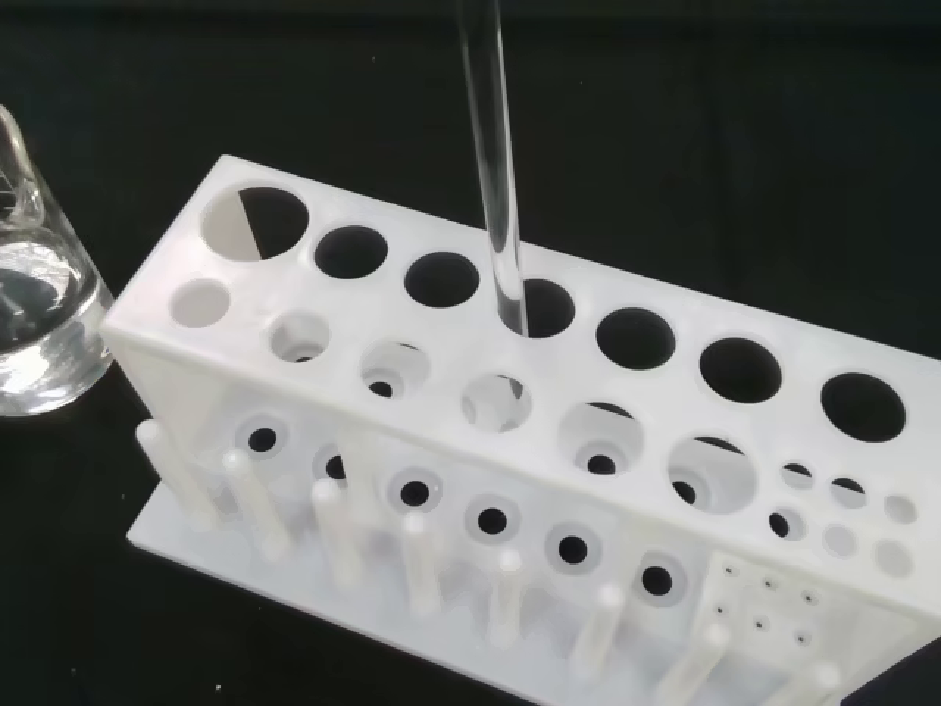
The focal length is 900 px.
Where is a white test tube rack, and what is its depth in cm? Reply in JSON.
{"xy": [618, 486], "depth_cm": 21.9}
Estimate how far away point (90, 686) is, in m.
0.280
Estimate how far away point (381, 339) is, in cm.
24.4
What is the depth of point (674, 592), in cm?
28.9
